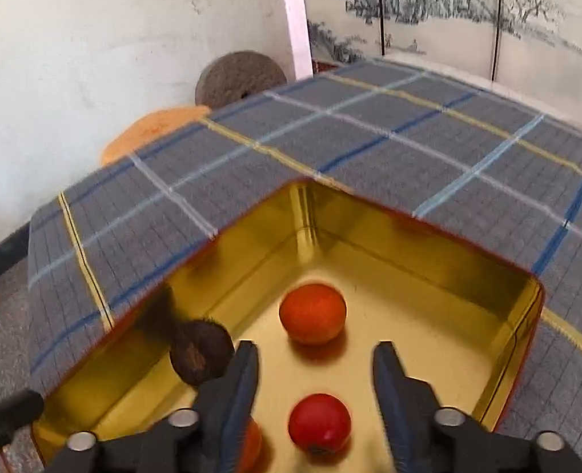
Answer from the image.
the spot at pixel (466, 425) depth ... 6.5 centimeters
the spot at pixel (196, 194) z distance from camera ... 33.8 centimeters
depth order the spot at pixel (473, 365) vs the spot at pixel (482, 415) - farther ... the spot at pixel (473, 365)
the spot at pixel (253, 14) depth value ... 147.4 centimeters
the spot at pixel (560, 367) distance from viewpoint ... 15.7 centimeters
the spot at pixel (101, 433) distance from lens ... 17.2 centimeters
